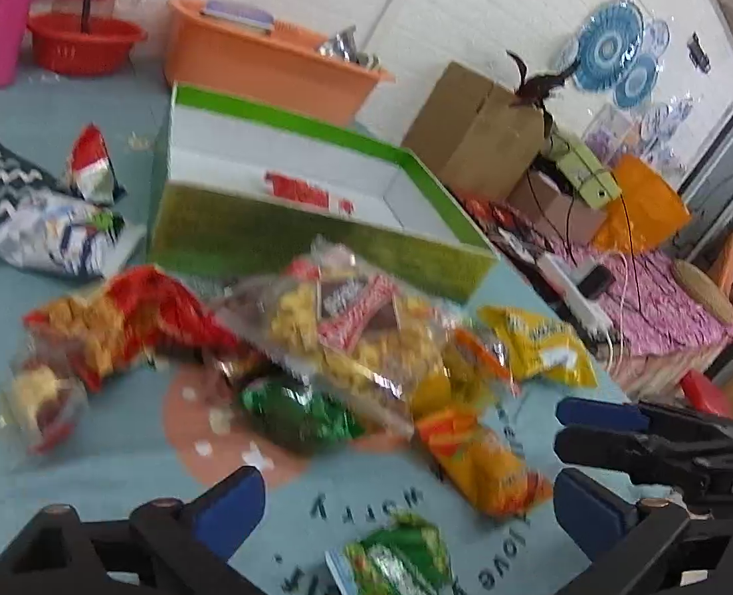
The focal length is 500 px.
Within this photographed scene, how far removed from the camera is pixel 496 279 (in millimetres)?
560

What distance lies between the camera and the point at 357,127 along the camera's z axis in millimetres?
822

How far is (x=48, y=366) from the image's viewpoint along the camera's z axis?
0.181 metres

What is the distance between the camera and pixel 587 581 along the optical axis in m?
0.060

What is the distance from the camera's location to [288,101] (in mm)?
618

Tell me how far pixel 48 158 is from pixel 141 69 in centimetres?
35.6

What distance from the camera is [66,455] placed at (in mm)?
188

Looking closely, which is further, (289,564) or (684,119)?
(684,119)

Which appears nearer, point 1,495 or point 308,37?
point 1,495

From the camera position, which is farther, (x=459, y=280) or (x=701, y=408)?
(x=701, y=408)

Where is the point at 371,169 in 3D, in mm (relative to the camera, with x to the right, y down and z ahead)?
(4, -147, 555)

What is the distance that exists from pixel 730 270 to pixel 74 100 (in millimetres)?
3008

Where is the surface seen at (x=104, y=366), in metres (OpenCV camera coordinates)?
(-0.118, 0.027, 0.198)

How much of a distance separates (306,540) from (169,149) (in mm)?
255

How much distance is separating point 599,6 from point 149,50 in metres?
1.057

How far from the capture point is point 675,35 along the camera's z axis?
1.201 m

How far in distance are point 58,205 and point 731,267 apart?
303.9 cm

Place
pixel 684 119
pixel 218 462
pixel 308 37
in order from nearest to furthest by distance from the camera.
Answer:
pixel 218 462
pixel 308 37
pixel 684 119

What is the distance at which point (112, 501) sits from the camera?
18.3cm

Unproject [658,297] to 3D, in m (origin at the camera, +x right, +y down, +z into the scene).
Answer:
(0.896, -0.022, 1.342)

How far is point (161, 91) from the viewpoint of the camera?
23.10 inches

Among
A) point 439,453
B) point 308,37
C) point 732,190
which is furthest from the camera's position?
point 732,190

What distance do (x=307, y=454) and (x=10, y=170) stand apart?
33.7 centimetres
